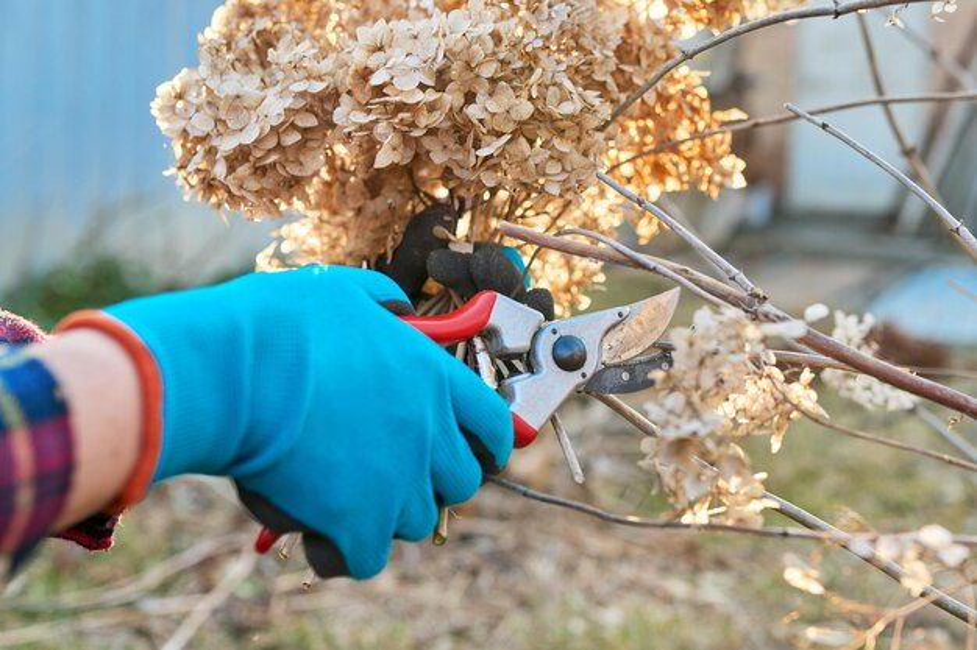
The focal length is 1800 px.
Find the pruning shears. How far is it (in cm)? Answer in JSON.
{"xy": [551, 354], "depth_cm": 85.3}
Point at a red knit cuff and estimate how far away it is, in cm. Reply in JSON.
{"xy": [149, 399], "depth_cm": 71.7}
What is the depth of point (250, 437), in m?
0.758
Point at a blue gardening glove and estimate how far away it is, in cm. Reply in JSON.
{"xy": [319, 407], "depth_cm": 76.2}
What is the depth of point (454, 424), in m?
0.796
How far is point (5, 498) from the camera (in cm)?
68.9
